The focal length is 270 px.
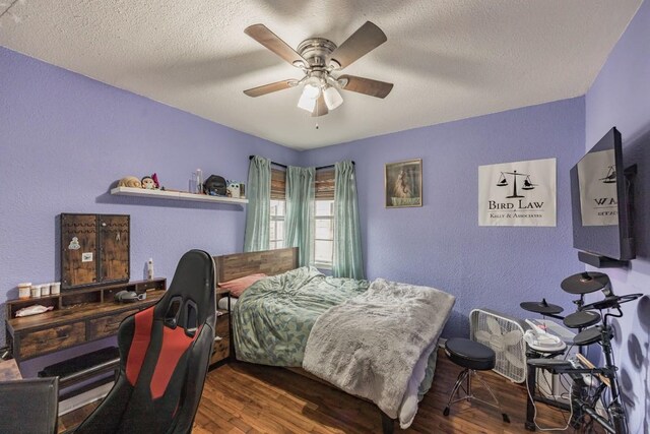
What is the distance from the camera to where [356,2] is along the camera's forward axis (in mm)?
1479

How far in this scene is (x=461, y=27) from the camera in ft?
5.49

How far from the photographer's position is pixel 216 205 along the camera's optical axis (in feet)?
10.7

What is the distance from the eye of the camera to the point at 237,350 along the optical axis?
8.87 feet

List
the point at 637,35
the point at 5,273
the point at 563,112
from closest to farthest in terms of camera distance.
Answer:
the point at 637,35 < the point at 5,273 < the point at 563,112

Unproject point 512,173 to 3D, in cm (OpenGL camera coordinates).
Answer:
(197, 46, -287)

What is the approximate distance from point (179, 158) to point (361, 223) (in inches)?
94.8

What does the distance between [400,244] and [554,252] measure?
1.54m

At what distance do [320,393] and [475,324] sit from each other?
1.57 m

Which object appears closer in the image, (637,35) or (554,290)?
(637,35)

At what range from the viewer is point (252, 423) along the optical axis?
1.97 metres

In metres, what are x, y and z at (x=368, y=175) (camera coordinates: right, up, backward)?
(0.61, 0.59, -3.86)

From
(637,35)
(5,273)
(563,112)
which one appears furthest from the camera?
(563,112)

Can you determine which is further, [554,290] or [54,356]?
[554,290]

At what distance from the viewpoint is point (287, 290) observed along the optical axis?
309cm

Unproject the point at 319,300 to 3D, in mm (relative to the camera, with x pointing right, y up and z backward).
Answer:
(-57, -854, -2793)

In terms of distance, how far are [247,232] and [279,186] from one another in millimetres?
941

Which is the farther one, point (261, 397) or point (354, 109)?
point (354, 109)

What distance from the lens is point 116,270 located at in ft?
7.72

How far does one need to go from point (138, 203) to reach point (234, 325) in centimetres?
150

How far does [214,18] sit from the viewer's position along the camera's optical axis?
1594mm

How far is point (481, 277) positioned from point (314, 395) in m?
2.13

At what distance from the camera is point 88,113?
2256mm
